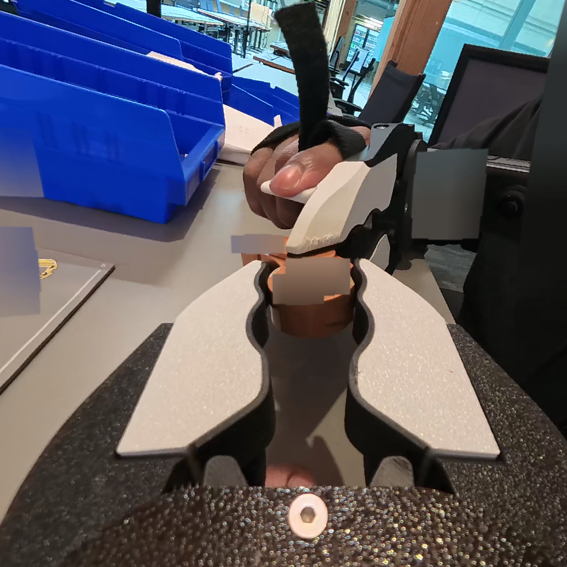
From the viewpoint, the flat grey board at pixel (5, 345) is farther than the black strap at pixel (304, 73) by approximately 49 mm.
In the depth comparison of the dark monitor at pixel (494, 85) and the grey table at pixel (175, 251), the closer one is the grey table.
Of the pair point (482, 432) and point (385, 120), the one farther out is point (385, 120).
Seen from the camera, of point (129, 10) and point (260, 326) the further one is point (129, 10).
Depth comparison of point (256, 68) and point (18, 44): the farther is point (256, 68).
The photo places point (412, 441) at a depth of 60 mm.
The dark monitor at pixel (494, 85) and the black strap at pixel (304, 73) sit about 847 mm from each other.
